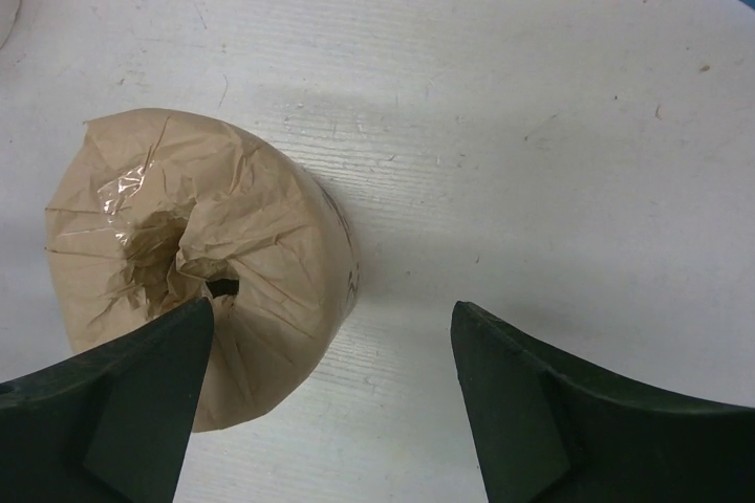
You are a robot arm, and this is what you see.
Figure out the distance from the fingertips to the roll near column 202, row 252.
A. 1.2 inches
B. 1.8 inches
B
